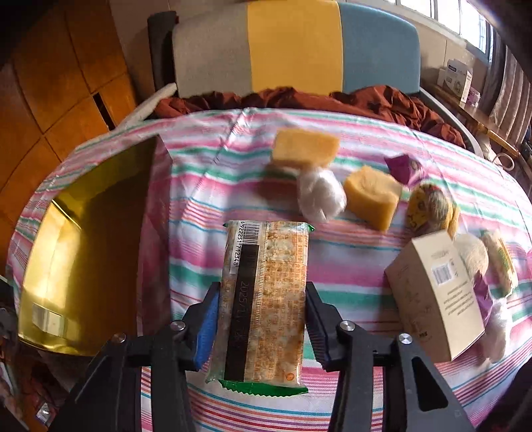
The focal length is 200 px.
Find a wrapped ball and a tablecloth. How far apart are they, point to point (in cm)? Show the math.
Wrapped ball: pixel (319, 193), depth ≈ 17.5 cm
Tablecloth: pixel (348, 266), depth ≈ 16.6 cm
Difference across the image ≈ 6.8 cm
Depth difference = 17.5 − 16.6 = 0.9 cm
Total distance = √(difference across the image² + depth difference²) = √(6.8² + 0.9²) = 6.9 cm
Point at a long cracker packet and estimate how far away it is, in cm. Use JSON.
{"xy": [266, 298], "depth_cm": 10.0}
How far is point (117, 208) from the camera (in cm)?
24.3
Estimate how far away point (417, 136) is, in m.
0.28
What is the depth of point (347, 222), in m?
0.19
